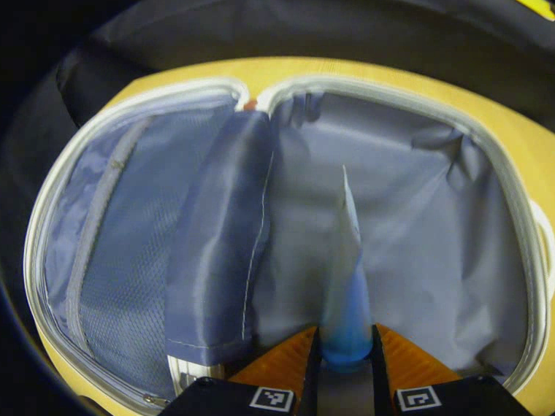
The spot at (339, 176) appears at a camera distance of 0.185 m.
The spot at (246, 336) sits 0.112 m from the camera.
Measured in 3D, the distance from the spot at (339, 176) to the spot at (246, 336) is 0.151 m.
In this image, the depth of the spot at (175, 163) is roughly 0.164 m.
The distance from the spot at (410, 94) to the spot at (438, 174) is 0.090 m.
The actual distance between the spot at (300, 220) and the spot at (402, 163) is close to 0.112 m.
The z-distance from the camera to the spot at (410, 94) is 0.157 m.
